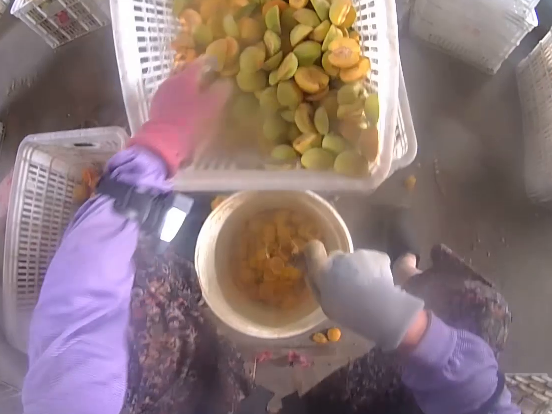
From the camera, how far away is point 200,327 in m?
0.375

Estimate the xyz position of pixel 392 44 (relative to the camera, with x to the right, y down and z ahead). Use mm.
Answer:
(149, -194, 317)

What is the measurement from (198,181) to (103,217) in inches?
7.66

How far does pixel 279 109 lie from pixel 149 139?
0.237 meters

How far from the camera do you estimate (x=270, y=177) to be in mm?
431

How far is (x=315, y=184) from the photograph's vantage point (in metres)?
0.429

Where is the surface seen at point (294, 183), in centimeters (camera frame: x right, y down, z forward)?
(2.6, -3.3, 42.8)

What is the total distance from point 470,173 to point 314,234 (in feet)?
1.701

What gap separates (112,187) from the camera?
261 mm

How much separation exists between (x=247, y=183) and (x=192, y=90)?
0.496 feet

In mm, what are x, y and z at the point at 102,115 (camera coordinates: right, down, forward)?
(-542, -284, 820)

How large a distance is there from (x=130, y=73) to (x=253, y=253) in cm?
47.3

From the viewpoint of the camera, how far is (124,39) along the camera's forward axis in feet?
1.093

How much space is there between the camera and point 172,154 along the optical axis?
0.298 metres

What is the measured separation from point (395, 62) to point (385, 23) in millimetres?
52

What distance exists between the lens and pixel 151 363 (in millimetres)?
308

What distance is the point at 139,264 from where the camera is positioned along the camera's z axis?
316mm

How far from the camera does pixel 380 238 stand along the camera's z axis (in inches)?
27.88
